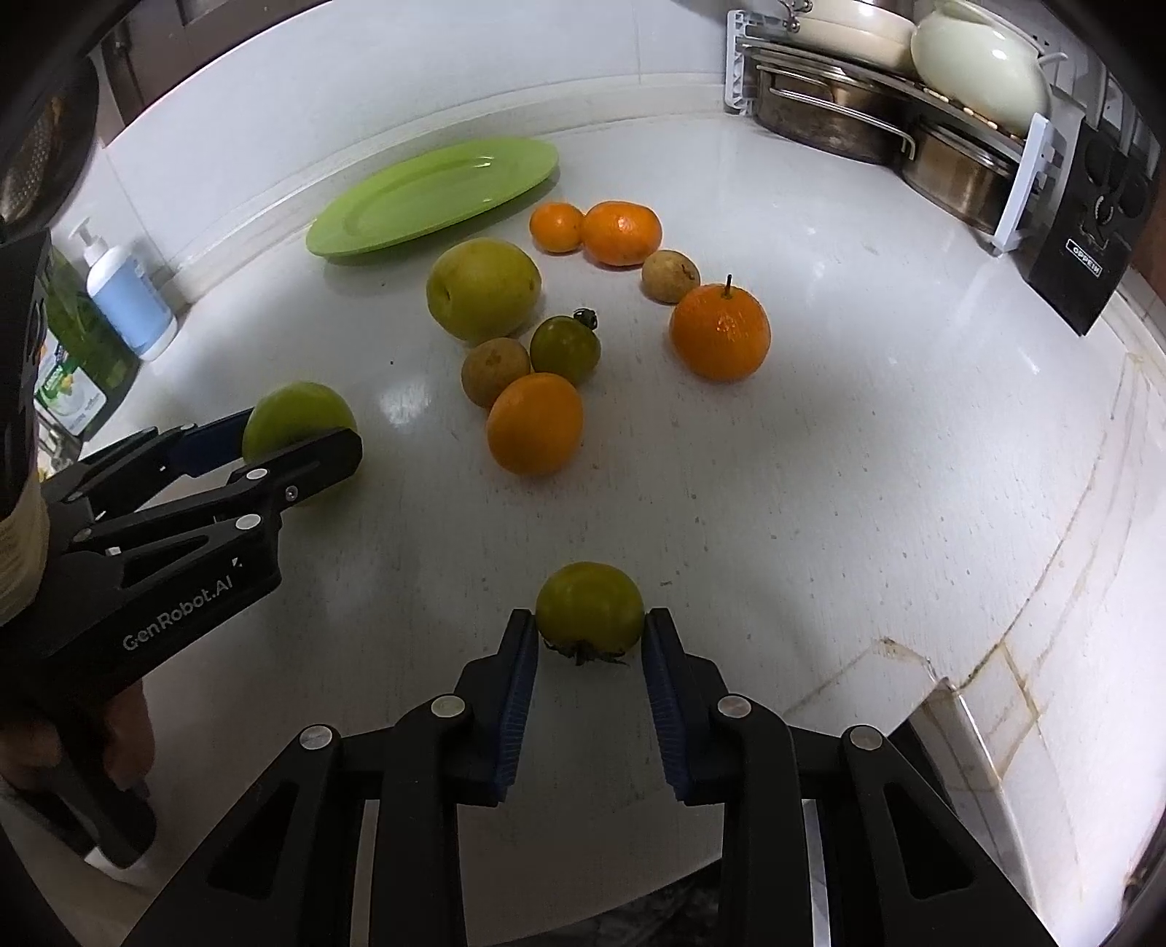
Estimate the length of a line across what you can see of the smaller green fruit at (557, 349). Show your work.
True size ~ 2.8 cm
Edges: (529, 354), (599, 344)
Size in pixels = sqrt((599 - 529)**2 + (354 - 344)**2) = 71 px
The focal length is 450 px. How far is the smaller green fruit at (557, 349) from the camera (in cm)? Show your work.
Depth = focal length * true size / size in pixels = 450 * 2.8 / 71 = 17.7 cm
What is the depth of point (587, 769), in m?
0.12
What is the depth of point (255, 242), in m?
0.32
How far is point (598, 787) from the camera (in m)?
0.11
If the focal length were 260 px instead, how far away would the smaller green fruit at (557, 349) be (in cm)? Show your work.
Depth = focal length * true size / size in pixels = 260 * 2.8 / 71 = 10.3 cm
